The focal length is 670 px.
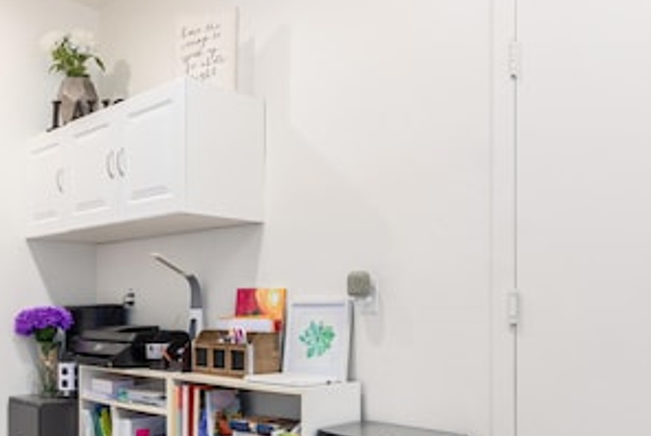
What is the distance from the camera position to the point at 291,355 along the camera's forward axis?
8.55ft

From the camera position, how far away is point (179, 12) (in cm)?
346

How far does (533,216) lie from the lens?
6.85 ft

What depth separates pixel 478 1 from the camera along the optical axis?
7.57 feet

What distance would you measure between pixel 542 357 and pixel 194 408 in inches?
53.6

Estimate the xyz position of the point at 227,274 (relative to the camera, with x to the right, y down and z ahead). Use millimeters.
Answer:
(-446, 260, 3004)

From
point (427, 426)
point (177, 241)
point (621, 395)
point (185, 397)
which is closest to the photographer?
point (621, 395)

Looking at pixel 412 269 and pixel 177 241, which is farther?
pixel 177 241

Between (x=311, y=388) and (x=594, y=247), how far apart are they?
37.9 inches

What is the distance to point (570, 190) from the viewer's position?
2.03m

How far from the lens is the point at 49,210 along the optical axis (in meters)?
3.36

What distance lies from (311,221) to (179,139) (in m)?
0.61

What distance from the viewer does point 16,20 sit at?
11.9ft

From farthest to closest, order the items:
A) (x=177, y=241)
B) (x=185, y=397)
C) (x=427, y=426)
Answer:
(x=177, y=241) > (x=185, y=397) > (x=427, y=426)

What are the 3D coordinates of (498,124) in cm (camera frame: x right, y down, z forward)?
(53, -28, 218)

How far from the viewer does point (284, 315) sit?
2.71 meters

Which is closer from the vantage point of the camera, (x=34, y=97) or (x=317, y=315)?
(x=317, y=315)

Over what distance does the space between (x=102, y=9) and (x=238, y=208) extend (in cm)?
192

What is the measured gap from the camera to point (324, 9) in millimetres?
2766

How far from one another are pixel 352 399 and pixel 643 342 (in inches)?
38.1

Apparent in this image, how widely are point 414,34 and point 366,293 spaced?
0.91 m

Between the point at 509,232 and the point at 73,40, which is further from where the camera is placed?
the point at 73,40

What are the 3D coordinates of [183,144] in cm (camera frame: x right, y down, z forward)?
(-56, -28, 264)
